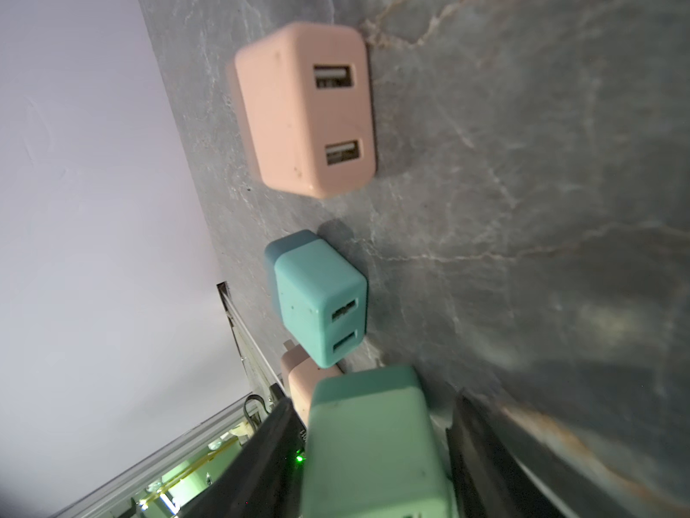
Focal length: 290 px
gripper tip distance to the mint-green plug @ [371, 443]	0.4 in
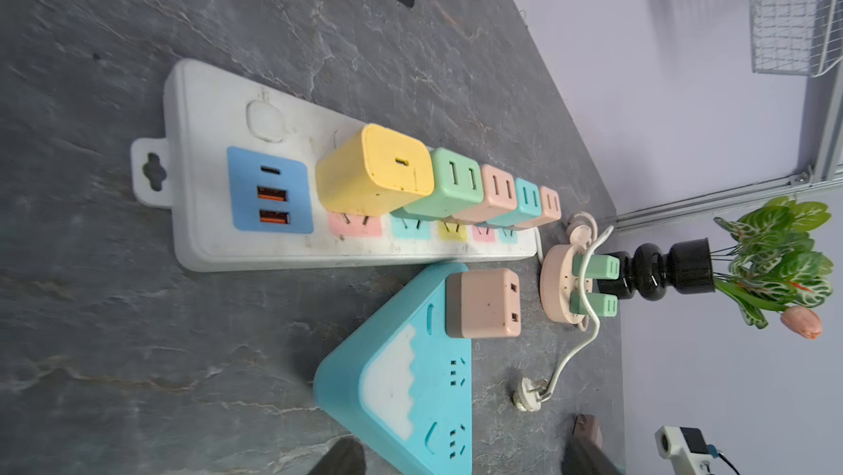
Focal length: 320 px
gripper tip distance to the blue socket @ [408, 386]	3.2 in
